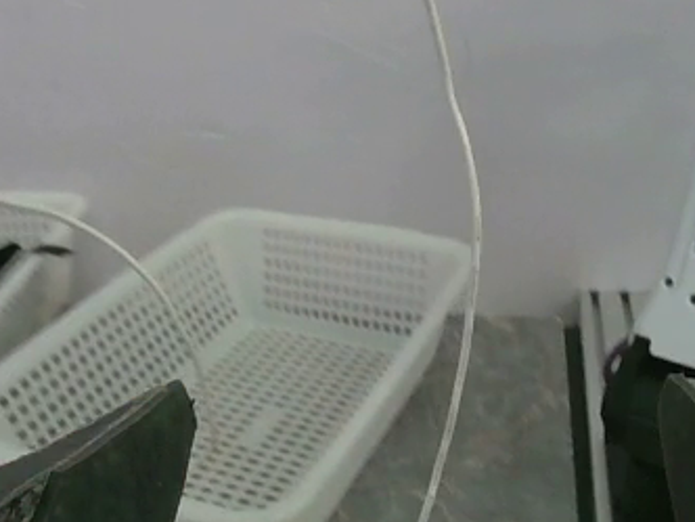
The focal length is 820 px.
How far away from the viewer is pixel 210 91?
30.80 inches

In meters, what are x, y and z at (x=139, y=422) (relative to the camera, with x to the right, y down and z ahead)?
(-0.031, 0.024, 0.126)

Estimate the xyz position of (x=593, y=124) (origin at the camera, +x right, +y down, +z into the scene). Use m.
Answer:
(0.221, -0.122, 0.725)

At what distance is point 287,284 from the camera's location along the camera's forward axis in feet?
2.56

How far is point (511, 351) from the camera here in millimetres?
731

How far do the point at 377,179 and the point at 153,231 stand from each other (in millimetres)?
244

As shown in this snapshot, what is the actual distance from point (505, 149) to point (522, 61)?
0.08 meters

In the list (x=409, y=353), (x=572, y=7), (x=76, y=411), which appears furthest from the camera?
(x=572, y=7)

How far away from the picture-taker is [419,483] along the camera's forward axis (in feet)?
1.96

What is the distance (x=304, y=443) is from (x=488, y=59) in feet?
1.19

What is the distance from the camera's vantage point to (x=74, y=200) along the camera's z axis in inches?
33.20

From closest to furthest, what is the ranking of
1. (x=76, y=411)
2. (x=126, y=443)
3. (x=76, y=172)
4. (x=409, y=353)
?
(x=126, y=443)
(x=409, y=353)
(x=76, y=411)
(x=76, y=172)

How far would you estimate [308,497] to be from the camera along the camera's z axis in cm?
45.2

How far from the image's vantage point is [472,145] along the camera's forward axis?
0.76 metres

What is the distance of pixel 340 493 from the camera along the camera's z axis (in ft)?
1.83

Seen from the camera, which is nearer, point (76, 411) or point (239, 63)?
point (76, 411)

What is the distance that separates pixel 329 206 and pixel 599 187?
26.0 centimetres

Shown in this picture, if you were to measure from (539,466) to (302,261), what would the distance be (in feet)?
0.95

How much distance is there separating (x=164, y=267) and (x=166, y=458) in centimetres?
59.7

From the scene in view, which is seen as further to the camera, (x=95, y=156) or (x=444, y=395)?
(x=95, y=156)

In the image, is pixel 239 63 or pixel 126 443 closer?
pixel 126 443

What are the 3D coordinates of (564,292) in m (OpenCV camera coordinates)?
(0.219, 0.032, 0.810)

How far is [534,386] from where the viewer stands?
0.69 meters
